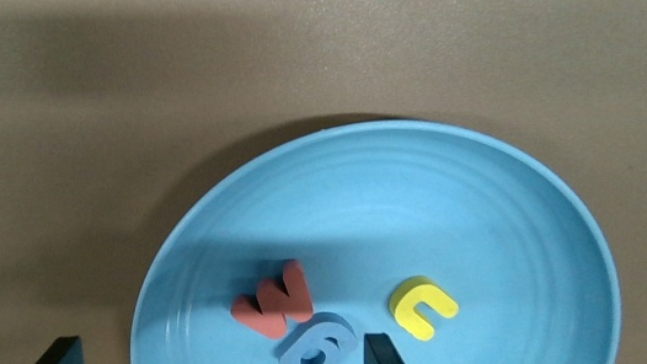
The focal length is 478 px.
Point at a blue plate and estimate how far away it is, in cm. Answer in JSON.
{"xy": [524, 241], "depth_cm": 19.4}
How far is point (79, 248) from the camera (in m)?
0.200
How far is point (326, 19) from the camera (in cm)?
17.8
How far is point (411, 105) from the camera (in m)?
0.188
